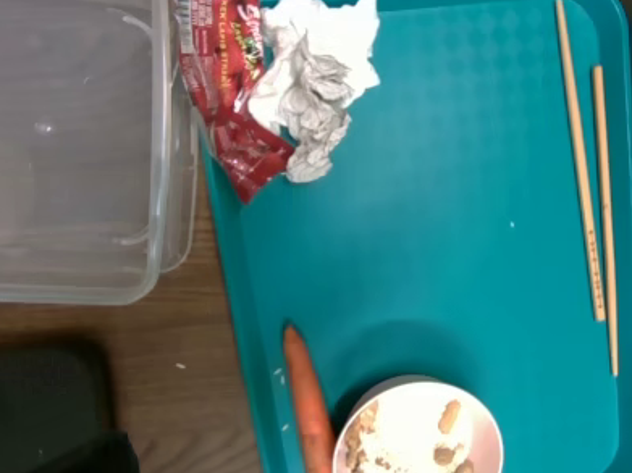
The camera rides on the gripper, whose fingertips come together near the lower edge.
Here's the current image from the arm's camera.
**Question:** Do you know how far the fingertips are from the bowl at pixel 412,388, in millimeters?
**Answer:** From the fingertips, the distance to the bowl at pixel 412,388 comes to 298 mm.

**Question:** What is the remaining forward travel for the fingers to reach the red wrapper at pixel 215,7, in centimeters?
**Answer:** Along where the gripper points, the separation between its tips and the red wrapper at pixel 215,7 is 27.5 cm.

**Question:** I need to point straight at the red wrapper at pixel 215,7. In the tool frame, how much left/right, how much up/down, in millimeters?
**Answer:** In the gripper's frame, pointing the fingers straight at the red wrapper at pixel 215,7 calls for a shift of 101 mm to the left and 78 mm up.

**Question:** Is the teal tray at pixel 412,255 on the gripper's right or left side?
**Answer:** Relative to the end effector, the teal tray at pixel 412,255 falls on the right.

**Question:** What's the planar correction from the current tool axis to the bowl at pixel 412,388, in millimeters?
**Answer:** In the gripper's frame, pointing the fingers straight at the bowl at pixel 412,388 calls for a shift of 19 mm to the right and 175 mm down.

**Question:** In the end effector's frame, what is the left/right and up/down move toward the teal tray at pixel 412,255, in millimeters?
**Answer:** In the end effector's frame, pointing the fingers straight at the teal tray at pixel 412,255 calls for a shift of 19 mm to the right and 85 mm down.

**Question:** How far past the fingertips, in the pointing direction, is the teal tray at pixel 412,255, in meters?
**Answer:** Depth-wise, along the approach, the teal tray at pixel 412,255 lies in front of the fingers by 0.281 m.

